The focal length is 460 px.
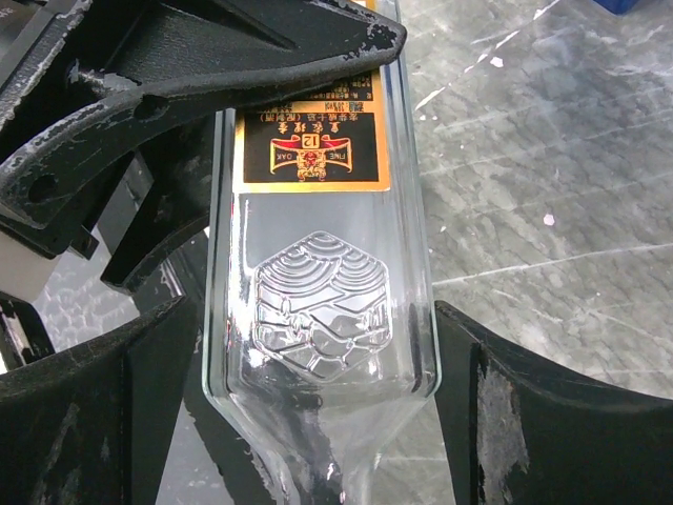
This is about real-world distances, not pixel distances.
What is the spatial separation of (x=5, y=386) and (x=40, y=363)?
17 millimetres

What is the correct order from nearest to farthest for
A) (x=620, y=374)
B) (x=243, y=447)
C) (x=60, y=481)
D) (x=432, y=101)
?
1. (x=60, y=481)
2. (x=620, y=374)
3. (x=432, y=101)
4. (x=243, y=447)

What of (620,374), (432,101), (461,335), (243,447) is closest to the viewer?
(461,335)

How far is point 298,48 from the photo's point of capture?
134mm

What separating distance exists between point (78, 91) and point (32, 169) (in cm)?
2.6

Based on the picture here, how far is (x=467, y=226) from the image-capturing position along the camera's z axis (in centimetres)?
32.0

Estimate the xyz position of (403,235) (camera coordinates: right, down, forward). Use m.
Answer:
(0.019, -0.005, 0.128)

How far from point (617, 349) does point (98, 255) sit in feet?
1.49

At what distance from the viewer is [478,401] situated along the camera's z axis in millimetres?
96

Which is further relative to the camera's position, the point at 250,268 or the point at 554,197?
the point at 554,197

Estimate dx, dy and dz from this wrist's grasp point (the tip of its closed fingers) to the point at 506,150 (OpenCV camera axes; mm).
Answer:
(123, -86, 160)

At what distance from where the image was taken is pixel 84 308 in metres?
0.46

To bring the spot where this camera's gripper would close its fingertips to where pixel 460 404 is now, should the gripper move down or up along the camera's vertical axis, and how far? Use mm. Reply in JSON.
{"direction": "down", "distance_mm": 18}

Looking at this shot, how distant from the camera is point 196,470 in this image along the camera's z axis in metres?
0.41

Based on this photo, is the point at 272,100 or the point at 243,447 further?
the point at 243,447

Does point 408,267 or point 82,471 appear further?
point 408,267

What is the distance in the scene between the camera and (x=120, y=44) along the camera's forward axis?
0.415 feet

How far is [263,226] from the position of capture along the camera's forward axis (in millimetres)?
128

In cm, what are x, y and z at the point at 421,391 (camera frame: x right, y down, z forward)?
(2.2, 3.6, 11.9)

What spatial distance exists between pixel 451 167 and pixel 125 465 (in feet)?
0.92

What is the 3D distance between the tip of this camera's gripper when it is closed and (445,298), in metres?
0.20

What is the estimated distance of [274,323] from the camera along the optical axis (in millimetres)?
119

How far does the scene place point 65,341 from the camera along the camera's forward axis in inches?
18.70

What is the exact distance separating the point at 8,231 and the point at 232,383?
90mm

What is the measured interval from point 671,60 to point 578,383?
284 millimetres

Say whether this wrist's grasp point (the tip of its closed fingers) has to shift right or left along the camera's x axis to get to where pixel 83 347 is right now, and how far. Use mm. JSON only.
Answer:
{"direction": "left", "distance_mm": 47}

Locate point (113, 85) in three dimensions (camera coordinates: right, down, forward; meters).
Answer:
(-0.057, -0.042, 0.114)
